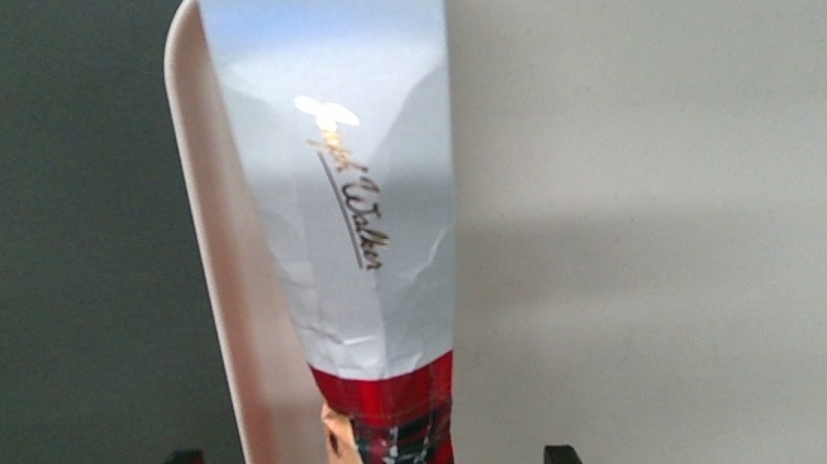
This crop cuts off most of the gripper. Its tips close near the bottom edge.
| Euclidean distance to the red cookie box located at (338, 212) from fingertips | 3.4 in |
